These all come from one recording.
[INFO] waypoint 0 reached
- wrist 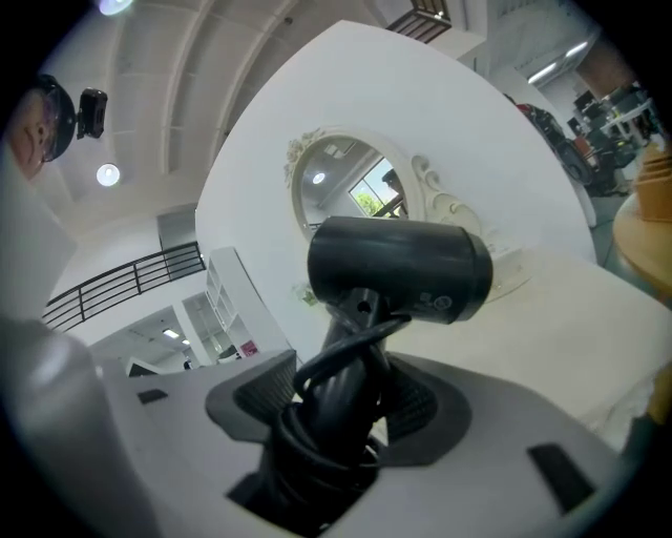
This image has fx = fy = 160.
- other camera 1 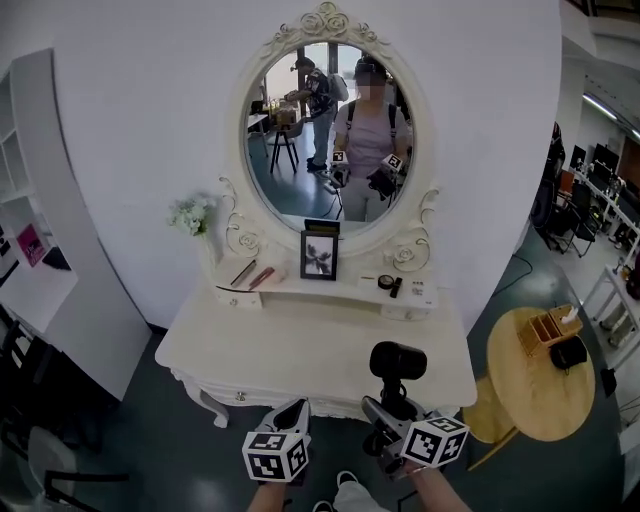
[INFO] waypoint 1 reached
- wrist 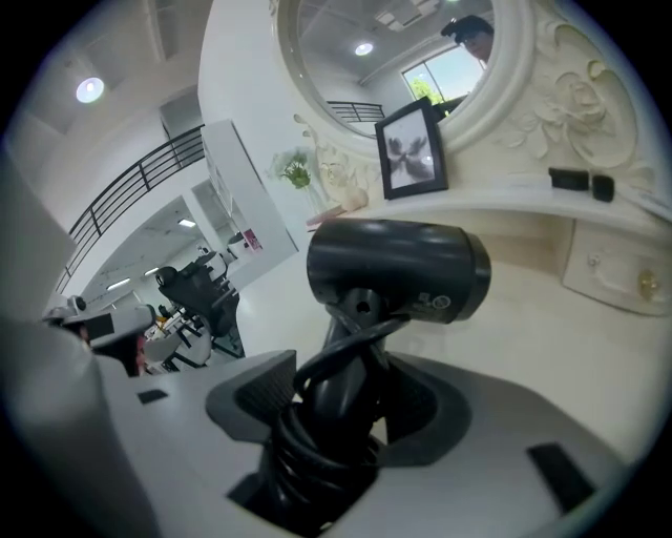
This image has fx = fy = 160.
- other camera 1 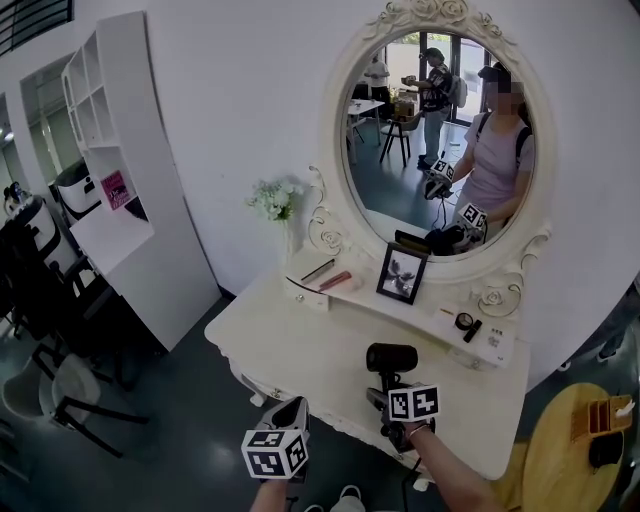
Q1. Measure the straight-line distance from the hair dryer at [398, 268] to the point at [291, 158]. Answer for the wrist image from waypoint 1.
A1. approximately 52.4 cm

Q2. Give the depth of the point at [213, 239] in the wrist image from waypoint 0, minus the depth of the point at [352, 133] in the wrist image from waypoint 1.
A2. 154.7 cm

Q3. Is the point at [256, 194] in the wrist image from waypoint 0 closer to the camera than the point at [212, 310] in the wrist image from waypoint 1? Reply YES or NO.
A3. YES

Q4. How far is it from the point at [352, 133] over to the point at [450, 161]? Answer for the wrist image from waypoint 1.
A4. approximately 22.2 cm

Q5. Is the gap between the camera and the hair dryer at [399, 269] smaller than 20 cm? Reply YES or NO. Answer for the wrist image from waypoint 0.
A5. YES

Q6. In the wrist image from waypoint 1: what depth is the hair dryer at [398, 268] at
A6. approximately 9.7 cm

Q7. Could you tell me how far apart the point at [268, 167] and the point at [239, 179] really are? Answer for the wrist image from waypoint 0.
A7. approximately 41.9 cm

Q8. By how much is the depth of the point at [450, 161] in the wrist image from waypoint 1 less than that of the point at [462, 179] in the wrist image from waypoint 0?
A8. 13.8 cm

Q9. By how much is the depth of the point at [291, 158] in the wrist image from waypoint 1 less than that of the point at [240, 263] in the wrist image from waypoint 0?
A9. 94.4 cm

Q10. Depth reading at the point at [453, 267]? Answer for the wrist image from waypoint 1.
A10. approximately 8.6 cm

